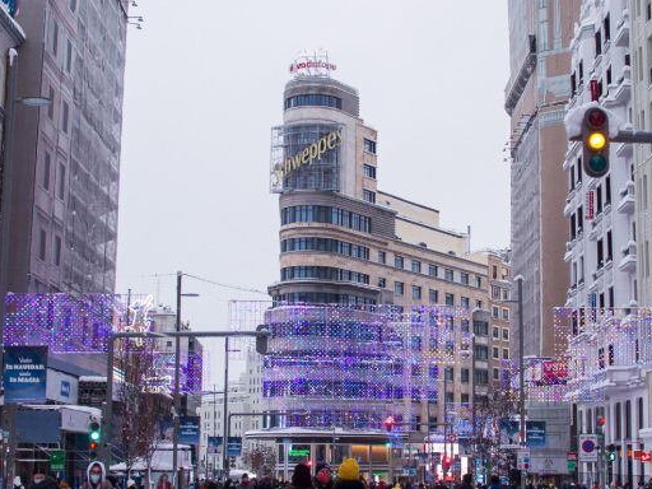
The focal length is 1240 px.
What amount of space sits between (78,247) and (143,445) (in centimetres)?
1426

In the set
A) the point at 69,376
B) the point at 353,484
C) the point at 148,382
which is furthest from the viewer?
the point at 148,382

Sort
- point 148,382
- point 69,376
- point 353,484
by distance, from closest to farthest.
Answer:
1. point 353,484
2. point 69,376
3. point 148,382

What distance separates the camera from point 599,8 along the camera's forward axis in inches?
2845

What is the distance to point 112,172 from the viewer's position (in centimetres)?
7624

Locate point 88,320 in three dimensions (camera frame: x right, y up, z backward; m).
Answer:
(-10.34, -3.31, -54.57)

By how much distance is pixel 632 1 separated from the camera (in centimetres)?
6283

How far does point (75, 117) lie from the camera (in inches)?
2584

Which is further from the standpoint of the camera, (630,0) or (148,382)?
(148,382)

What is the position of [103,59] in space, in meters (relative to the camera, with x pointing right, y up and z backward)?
(-12.87, 10.75, -72.76)

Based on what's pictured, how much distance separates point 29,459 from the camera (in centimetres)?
6111

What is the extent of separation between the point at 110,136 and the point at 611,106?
2979cm

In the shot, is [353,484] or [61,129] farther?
[61,129]

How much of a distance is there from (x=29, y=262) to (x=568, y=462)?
1378 inches

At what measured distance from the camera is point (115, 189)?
255ft

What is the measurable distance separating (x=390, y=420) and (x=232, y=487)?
2822 cm

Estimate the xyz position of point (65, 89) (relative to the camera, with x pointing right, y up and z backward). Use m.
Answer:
(-13.08, 7.78, -63.16)

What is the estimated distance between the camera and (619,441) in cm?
6498

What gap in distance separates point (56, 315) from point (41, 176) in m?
10.3

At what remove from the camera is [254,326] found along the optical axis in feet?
212

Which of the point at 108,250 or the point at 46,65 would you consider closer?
the point at 46,65

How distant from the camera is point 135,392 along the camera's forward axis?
2721 inches

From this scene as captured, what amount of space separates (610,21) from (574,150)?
877cm
